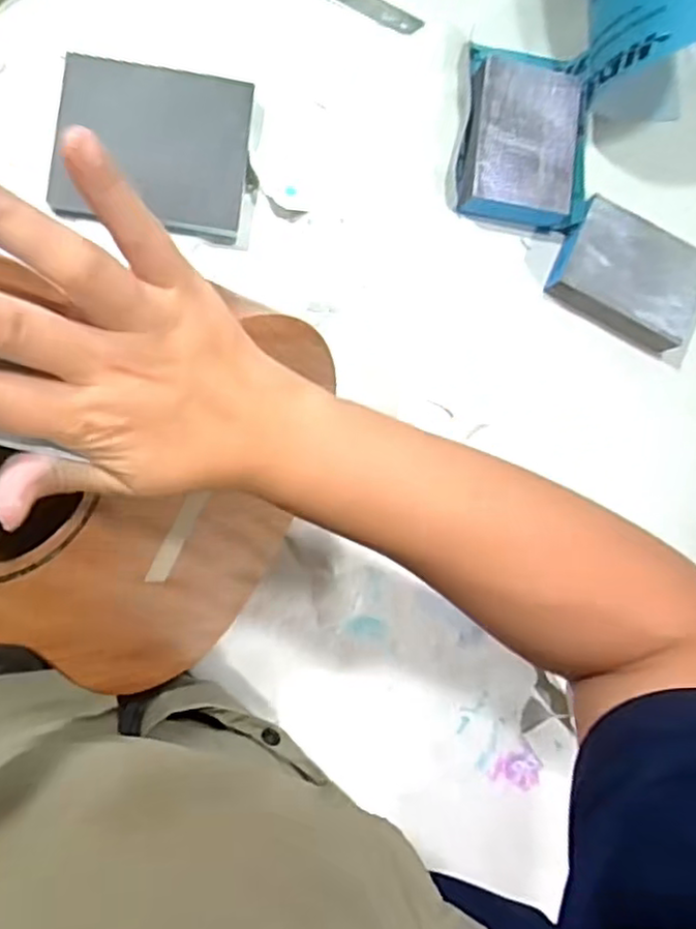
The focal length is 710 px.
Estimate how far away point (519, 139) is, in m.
0.480
